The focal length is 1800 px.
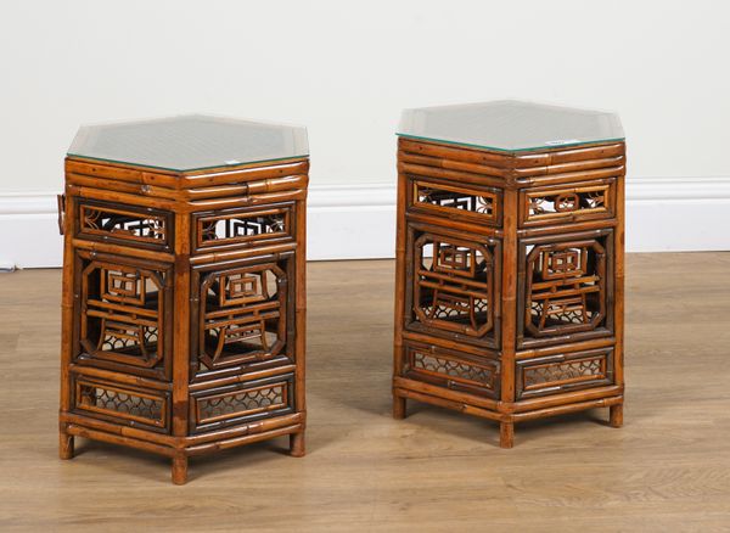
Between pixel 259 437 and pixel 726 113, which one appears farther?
pixel 726 113

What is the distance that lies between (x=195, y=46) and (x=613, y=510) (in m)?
2.37

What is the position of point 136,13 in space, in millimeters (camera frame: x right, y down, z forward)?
(-647, -715, 5110)

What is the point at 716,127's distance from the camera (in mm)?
5510

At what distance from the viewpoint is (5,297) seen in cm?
484

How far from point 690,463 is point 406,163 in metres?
0.82

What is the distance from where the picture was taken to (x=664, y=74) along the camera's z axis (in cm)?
543

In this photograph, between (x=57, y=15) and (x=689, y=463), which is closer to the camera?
(x=689, y=463)

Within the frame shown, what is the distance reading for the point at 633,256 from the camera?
17.9ft

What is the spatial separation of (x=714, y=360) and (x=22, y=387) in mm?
1613

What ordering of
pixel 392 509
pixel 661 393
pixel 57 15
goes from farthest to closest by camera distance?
1. pixel 57 15
2. pixel 661 393
3. pixel 392 509

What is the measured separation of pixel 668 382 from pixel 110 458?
1317mm

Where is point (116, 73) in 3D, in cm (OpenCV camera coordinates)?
(-71, -55, 516)

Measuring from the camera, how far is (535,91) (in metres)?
5.37

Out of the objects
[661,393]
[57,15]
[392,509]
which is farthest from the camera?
[57,15]

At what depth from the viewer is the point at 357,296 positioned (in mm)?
4897

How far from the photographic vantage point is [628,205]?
5.49 metres

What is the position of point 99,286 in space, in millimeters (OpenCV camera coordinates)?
(-520, 39, 3524)

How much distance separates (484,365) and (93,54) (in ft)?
6.56

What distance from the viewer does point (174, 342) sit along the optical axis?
3323 millimetres

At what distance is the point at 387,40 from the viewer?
5.25m

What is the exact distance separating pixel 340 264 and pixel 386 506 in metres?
2.07

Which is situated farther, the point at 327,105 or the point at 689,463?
the point at 327,105
